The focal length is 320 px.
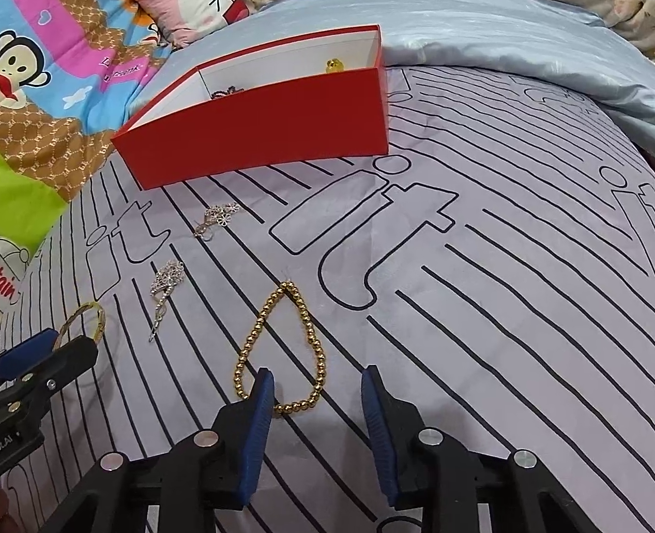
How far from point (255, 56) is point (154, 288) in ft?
0.970

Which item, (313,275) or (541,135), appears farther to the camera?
(541,135)

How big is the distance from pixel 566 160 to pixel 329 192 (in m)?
0.181

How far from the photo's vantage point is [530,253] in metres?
0.143

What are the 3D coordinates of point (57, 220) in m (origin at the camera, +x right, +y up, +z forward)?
(-0.350, 0.072, 0.305)

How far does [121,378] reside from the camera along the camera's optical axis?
0.491 feet

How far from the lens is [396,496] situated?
0.058 meters

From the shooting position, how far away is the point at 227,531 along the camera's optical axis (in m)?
0.094

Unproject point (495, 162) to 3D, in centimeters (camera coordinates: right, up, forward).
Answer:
(11.3, 7.3, 18.9)

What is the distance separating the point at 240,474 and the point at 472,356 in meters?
0.101

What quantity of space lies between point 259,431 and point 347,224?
123mm

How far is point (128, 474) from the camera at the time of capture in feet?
0.182

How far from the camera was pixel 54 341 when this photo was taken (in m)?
0.158

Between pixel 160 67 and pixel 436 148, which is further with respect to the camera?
pixel 160 67

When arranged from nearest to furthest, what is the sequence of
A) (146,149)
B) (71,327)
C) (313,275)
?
(313,275), (71,327), (146,149)

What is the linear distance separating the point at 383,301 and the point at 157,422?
0.127 m

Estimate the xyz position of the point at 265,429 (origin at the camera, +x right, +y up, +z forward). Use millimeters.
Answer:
(-20, -51, 91)

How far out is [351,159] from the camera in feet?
0.719

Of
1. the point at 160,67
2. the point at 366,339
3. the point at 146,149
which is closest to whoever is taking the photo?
the point at 366,339

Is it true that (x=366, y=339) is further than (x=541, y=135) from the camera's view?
No

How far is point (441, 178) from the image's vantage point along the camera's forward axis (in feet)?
0.614

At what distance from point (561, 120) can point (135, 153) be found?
0.381 meters

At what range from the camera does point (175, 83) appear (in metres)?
0.295
